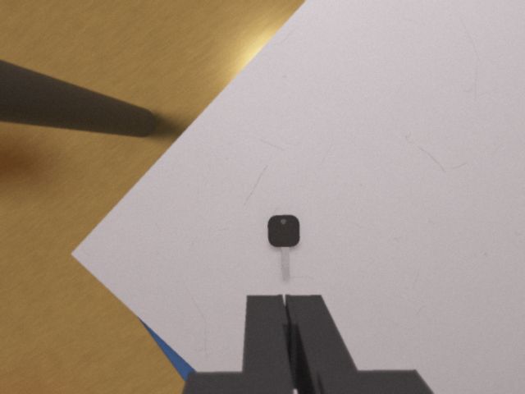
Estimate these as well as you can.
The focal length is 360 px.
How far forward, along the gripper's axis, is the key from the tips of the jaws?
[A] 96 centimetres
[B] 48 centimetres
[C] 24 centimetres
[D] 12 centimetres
D

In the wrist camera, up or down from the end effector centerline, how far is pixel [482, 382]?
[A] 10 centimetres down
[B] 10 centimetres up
A

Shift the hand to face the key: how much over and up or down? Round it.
1 centimetre to the right, 1 centimetre up

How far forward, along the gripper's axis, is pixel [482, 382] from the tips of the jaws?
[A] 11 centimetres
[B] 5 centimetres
A

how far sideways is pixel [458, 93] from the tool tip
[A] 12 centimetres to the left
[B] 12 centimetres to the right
B

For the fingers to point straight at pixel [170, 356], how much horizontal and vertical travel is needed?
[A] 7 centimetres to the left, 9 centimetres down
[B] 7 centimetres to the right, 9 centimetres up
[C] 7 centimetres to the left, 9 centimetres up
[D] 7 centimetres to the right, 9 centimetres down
A

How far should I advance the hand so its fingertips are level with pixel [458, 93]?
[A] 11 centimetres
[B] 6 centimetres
A

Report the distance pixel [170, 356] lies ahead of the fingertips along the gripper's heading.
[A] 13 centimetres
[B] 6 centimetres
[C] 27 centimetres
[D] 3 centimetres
A

